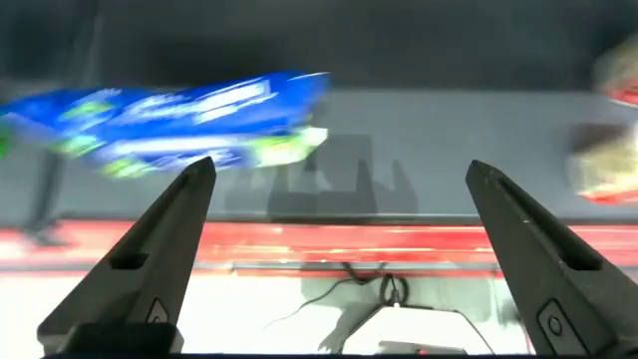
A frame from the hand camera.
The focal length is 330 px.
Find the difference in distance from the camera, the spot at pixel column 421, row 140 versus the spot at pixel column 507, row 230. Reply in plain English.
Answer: It's 227 millimetres deeper.
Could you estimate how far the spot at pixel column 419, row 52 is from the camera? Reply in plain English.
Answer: Its depth is about 354 millimetres.
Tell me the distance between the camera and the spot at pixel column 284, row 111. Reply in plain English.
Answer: The depth is 219 millimetres.
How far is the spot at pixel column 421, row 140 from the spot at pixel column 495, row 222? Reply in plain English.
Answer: Estimated: 233 millimetres.
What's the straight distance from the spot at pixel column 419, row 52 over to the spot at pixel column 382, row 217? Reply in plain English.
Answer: approx 188 millimetres
